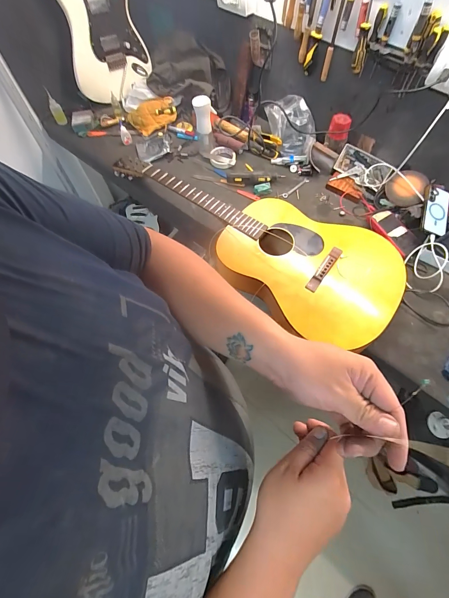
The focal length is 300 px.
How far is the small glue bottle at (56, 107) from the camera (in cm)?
109.0
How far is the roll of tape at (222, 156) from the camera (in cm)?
107.6
